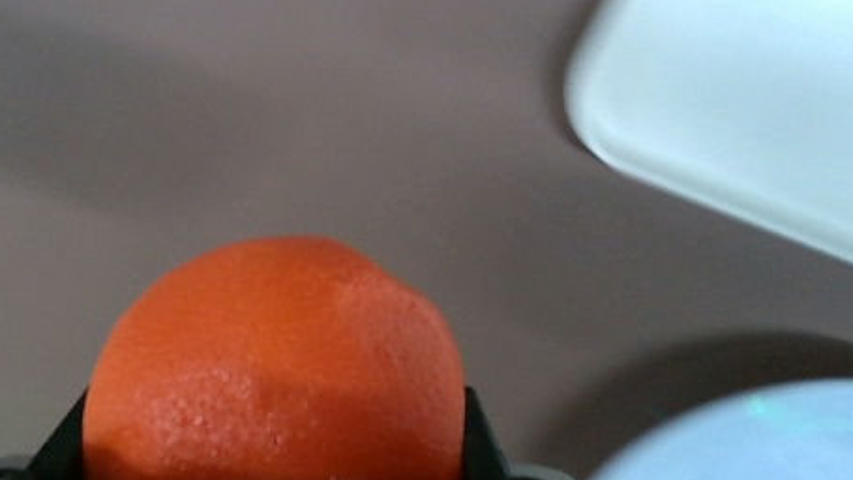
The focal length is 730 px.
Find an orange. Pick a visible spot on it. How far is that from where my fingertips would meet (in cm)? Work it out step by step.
Where the fingertips would meet: at (282, 440), depth ≈ 16.4 cm
Orange: at (274, 405), depth ≈ 11.2 cm
Forward = object depth − fingertip depth = 11.2 − 16.4 = -5.2 cm
Right of the fingertips ≈ 0.2 cm
Down from the fingertips ≈ -2.5 cm
Straight-line distance = √(forward² + right² + down²) = √((-5.2)² + 0.2² + (-2.5)²) = 5.8 cm
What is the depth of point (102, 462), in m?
0.12
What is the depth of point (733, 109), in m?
0.28
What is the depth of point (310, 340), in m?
0.12
